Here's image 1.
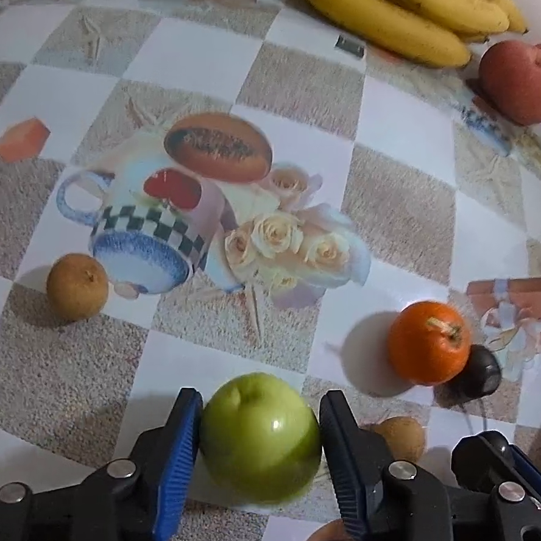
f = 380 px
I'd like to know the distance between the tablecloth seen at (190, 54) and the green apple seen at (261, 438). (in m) 0.20m
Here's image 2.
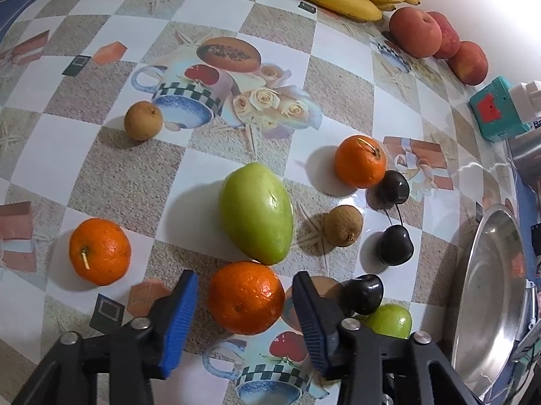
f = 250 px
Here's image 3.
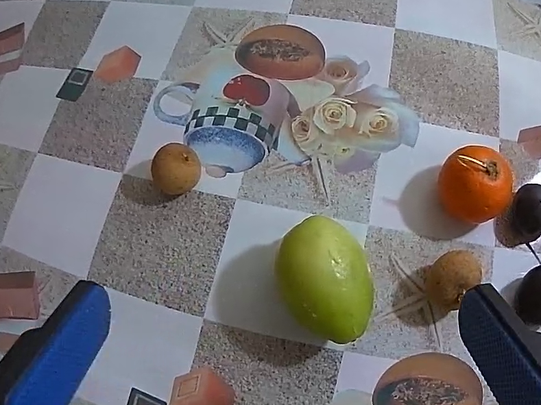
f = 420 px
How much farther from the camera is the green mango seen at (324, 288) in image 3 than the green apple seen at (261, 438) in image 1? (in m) 0.06m
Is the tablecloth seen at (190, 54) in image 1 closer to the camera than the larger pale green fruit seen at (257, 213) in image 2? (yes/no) no
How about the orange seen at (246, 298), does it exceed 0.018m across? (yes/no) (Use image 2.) yes
